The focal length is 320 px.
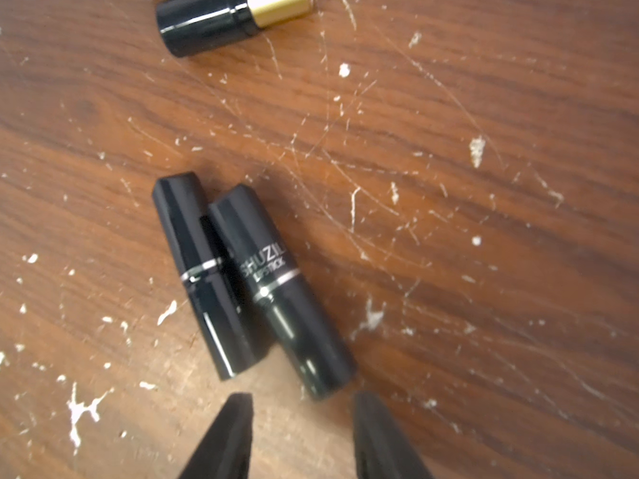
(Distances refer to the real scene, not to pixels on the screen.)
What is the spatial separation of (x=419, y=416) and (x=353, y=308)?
4.2cm

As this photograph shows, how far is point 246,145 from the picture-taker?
0.462 feet

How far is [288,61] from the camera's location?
14.0cm

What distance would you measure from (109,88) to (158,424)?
0.157 metres

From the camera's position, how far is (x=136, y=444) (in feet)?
0.461

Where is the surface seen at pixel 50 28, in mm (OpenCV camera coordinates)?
(-155, -113, 164)

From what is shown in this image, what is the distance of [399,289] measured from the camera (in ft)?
0.421

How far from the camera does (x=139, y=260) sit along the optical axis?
0.146 m

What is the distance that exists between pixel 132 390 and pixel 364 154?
144 mm

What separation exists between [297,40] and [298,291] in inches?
4.07

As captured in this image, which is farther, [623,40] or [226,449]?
[623,40]

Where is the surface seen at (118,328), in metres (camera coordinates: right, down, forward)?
(-0.097, 0.040, 0.145)

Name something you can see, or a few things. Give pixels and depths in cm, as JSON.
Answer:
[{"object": "plain black lipstick", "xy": [205, 282], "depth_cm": 12.2}, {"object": "gold-ended lipstick", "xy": [231, 9], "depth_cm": 12.6}, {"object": "labelled black lipstick", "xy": [276, 286], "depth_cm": 11.8}]

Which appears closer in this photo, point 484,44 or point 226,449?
point 226,449

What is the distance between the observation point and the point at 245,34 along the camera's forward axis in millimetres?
134

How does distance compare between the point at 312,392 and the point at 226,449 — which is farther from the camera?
the point at 312,392

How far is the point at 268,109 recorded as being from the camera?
140mm

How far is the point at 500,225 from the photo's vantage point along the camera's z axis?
12.5 cm
